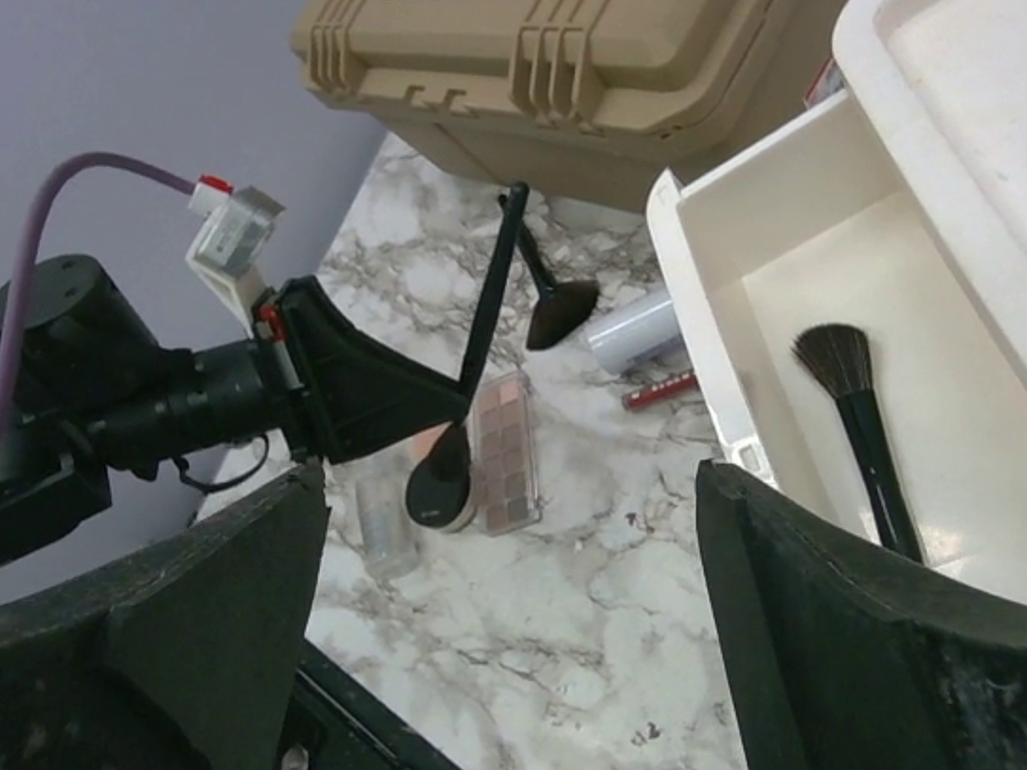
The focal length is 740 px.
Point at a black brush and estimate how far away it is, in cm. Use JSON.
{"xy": [833, 349], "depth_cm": 29.6}
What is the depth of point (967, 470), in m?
0.26
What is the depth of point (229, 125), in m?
0.81
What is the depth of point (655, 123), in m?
0.39
